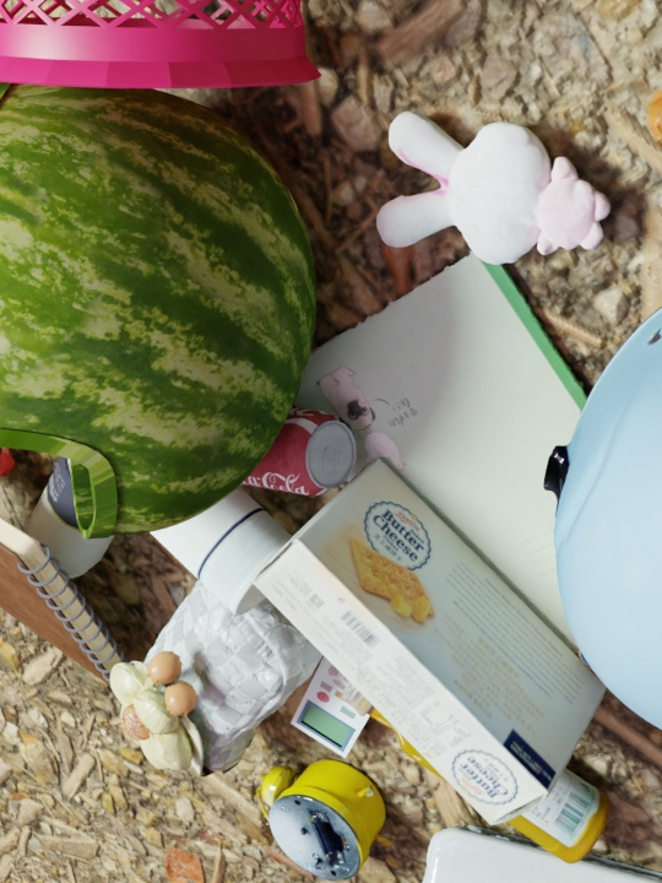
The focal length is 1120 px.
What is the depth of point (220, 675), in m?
0.771
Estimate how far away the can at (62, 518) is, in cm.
86.7
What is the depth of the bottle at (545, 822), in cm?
75.6
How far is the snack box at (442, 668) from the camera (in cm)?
69.3
